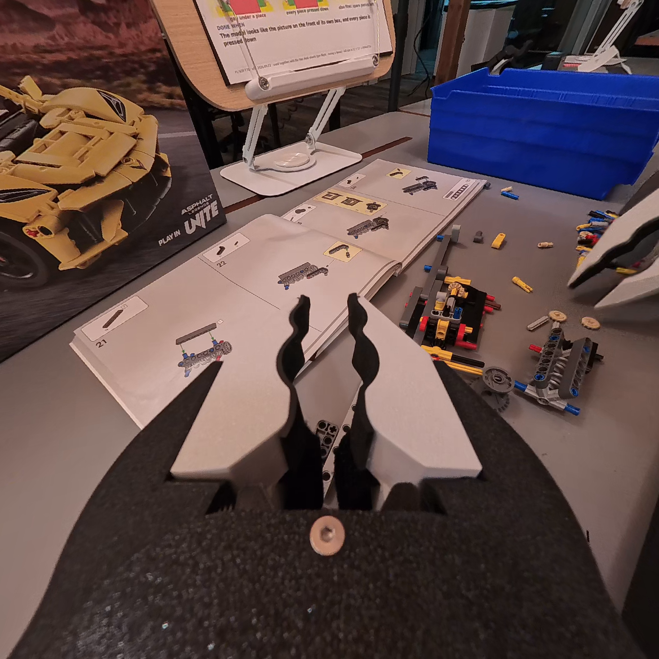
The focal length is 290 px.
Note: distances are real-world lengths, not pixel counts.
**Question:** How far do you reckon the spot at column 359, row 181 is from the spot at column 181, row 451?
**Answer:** ~48.6 cm

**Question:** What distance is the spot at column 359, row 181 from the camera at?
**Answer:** ~46.6 cm

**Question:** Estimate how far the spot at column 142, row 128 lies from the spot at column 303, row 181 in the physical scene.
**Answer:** ~24.4 cm

